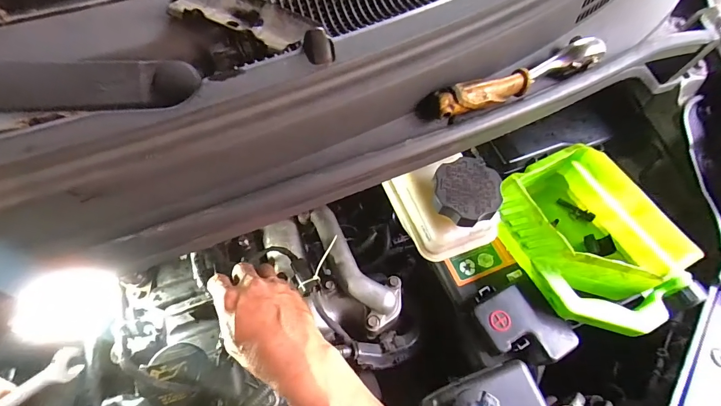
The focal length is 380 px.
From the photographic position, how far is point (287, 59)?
0.260 m

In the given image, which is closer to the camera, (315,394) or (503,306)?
(315,394)

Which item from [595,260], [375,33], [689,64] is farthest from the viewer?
[689,64]

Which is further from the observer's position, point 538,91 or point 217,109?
point 538,91

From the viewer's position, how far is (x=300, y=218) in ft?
1.899

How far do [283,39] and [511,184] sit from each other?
29.7 centimetres

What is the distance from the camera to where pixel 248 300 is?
34.3cm

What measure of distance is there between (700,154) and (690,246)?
0.595 feet

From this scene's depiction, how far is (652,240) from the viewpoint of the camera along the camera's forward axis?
0.440 m

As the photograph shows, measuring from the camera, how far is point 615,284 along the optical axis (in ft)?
1.381

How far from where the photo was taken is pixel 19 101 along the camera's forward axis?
0.254m

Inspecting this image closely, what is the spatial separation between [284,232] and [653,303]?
1.528 feet

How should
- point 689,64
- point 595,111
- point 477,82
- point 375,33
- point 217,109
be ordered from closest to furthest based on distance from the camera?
point 217,109 < point 375,33 < point 477,82 < point 689,64 < point 595,111

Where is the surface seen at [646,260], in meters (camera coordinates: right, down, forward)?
(0.339, 0.069, 0.447)

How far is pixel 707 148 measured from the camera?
500 mm

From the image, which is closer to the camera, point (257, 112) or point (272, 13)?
point (257, 112)

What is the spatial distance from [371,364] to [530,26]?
41.1cm

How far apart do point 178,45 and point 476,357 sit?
0.457 meters

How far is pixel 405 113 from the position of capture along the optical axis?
1.031 ft

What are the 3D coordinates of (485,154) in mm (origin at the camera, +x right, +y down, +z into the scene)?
(201, -78, 603)

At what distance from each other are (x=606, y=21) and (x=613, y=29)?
14mm

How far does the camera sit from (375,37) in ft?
0.914

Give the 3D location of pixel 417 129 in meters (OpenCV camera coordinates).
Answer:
(0.049, -0.062, 0.320)
